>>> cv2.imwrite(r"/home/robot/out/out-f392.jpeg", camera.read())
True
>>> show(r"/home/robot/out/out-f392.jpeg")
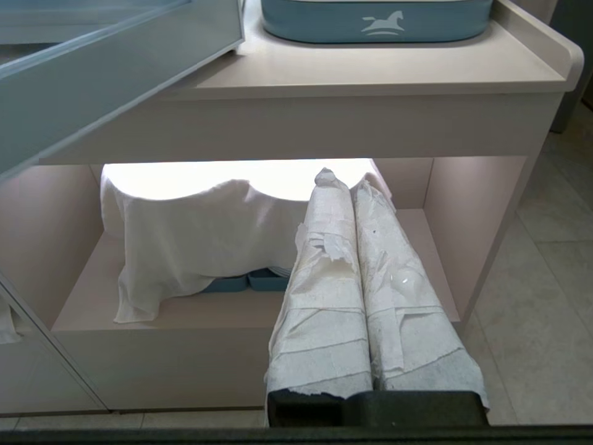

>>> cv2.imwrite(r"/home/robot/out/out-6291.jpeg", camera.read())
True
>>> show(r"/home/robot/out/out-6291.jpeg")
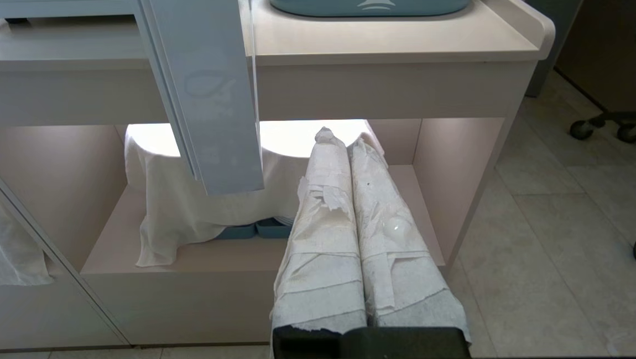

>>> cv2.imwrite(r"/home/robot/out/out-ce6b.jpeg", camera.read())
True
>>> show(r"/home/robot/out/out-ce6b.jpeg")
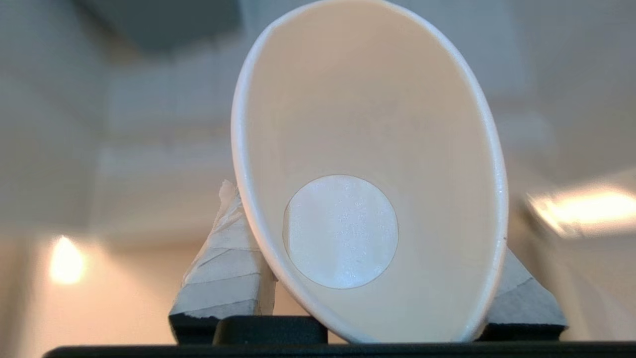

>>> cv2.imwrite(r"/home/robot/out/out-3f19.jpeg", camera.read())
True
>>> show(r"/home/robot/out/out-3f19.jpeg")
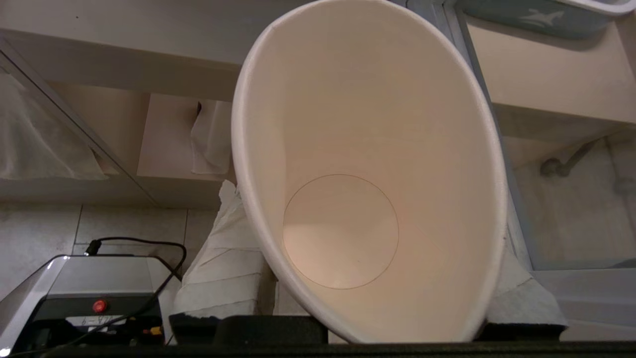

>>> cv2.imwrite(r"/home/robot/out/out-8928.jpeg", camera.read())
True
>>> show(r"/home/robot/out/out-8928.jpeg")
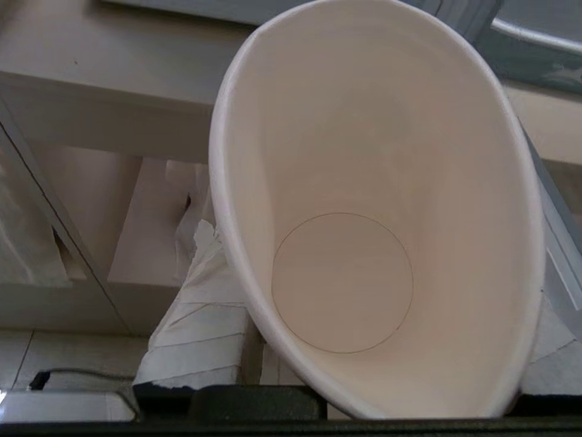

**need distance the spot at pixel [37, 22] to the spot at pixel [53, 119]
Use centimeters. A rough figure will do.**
9 cm

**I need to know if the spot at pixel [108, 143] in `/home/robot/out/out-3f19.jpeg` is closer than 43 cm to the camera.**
No

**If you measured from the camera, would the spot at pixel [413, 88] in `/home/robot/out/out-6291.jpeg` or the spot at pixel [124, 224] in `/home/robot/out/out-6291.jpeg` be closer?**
The spot at pixel [413, 88] in `/home/robot/out/out-6291.jpeg`

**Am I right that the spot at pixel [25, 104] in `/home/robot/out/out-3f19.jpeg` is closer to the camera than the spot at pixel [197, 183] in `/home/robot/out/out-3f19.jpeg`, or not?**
Yes

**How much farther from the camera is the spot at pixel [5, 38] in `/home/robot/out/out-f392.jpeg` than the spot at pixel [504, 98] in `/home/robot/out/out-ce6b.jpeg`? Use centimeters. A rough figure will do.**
32 cm

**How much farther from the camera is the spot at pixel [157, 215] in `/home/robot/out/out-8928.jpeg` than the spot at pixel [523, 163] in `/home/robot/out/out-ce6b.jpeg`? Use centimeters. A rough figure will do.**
66 cm

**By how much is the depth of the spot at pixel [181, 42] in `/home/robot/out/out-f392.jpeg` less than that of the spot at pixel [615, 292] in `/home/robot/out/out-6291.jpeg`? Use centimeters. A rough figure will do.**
79 cm

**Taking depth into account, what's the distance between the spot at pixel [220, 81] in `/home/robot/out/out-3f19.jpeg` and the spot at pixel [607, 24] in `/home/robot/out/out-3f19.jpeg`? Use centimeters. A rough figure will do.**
57 cm

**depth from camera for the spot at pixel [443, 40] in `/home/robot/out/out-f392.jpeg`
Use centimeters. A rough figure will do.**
55 cm

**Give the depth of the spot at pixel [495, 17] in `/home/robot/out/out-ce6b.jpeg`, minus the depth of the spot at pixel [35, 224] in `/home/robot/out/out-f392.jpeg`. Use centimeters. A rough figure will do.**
-56 cm

